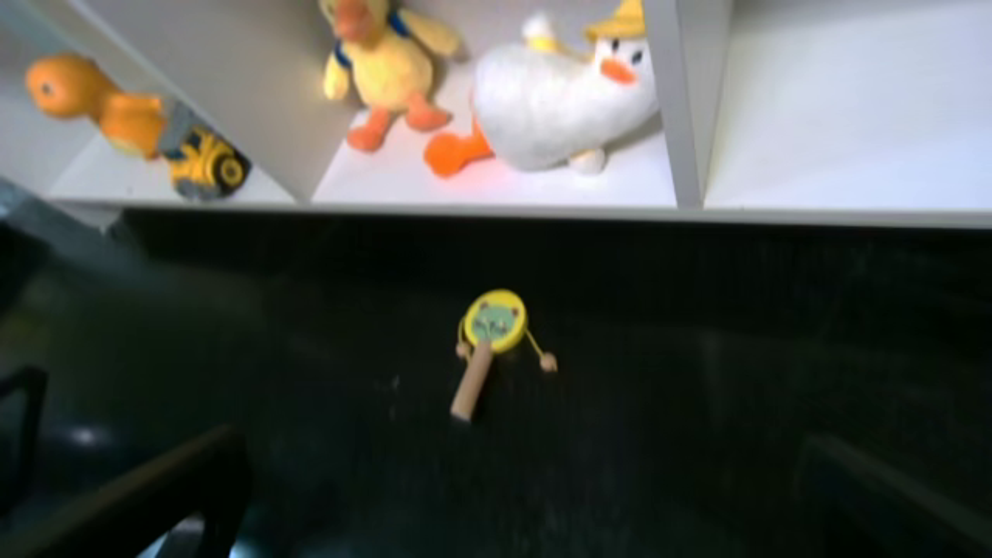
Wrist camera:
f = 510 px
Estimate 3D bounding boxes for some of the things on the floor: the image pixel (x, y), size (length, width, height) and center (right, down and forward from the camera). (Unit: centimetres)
yellow rattle drum: [496, 321], [8.9, 7.3, 1.6], [-0.8, 5.4, 38.3] cm

